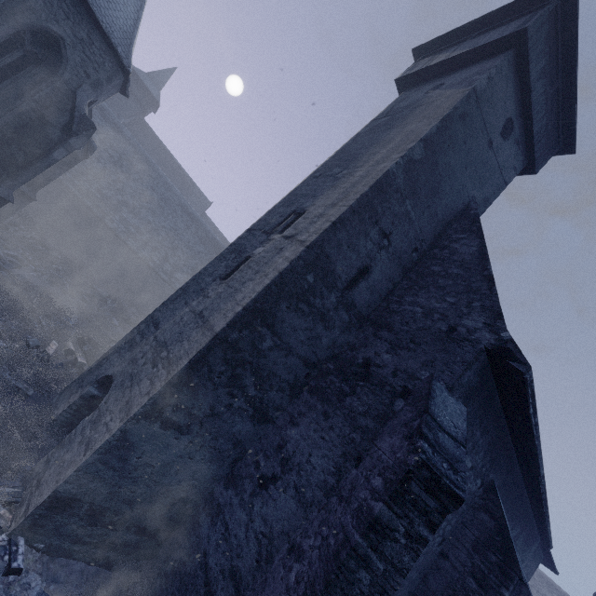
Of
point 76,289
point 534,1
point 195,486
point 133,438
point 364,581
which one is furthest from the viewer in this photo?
point 76,289

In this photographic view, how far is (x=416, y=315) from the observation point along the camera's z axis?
6277mm

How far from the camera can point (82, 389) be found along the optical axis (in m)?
6.52

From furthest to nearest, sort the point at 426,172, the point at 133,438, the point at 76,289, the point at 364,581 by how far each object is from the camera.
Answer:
the point at 76,289 > the point at 426,172 > the point at 133,438 > the point at 364,581

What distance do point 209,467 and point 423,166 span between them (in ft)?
25.3

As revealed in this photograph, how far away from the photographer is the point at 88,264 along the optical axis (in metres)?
18.3

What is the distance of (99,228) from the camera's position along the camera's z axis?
20.5 meters

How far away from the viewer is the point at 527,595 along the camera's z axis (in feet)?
27.2

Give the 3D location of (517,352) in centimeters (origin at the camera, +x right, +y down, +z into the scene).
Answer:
(346, 86, 470)

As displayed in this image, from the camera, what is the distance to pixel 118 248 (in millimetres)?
21359

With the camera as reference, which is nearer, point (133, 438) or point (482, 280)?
point (133, 438)

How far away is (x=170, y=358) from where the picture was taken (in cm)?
535

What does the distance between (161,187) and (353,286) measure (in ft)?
84.4

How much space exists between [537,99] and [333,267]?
7.50m

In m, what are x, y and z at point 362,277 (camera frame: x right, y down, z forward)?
(1.42, -0.46, 6.54)

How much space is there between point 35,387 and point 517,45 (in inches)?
562

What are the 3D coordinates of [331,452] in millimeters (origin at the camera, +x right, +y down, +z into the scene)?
(574, 2675, 5172)

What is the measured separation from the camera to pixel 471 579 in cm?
616

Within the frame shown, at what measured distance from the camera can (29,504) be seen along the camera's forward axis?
4.49 m

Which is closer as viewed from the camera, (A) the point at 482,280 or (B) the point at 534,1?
(A) the point at 482,280

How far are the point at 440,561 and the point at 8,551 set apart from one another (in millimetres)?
7909

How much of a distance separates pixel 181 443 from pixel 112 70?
11012mm

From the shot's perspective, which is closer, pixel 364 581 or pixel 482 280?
pixel 364 581
